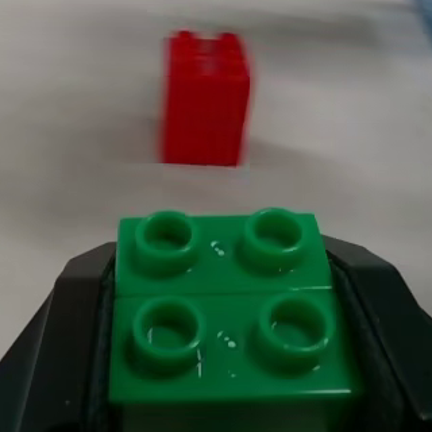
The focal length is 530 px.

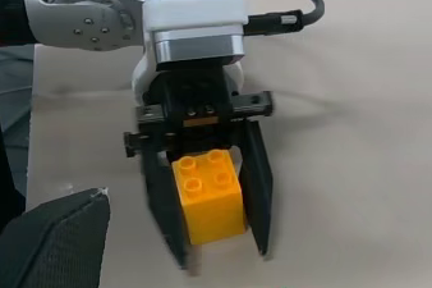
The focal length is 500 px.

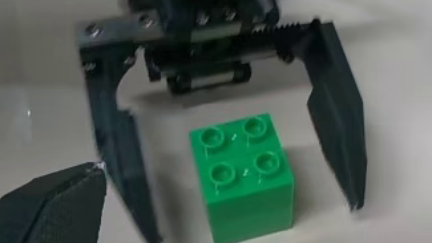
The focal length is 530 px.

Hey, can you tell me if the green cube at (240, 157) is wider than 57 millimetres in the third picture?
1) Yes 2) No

2

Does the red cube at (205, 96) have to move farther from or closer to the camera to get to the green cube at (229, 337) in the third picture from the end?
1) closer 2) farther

1

